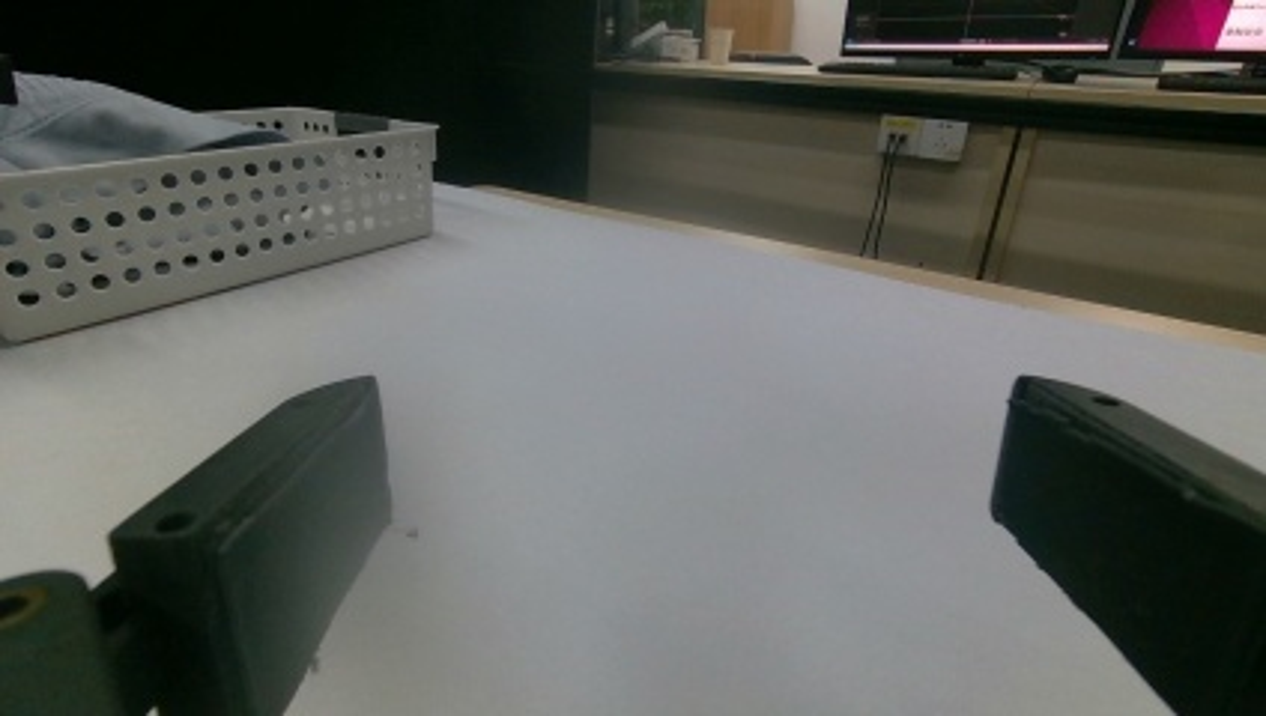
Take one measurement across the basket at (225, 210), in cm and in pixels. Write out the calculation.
Real span ≈ 8.1 cm
Opposite edges: (196, 152), (232, 288)
Apparent span = √((232 - 196)² + (288 - 152)²) = 141 px
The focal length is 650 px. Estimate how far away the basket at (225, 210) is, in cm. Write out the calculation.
Distance = focal length × real span / apparent span = 650 × 8.1 / 141 = 37.3 cm
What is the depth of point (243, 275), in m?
0.40
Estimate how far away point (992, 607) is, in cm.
18.9
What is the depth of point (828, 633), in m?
0.18
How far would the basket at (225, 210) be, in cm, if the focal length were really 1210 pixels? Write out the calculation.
Distance = focal length × real span / apparent span = 1210 × 8.1 / 141 = 69.5 cm
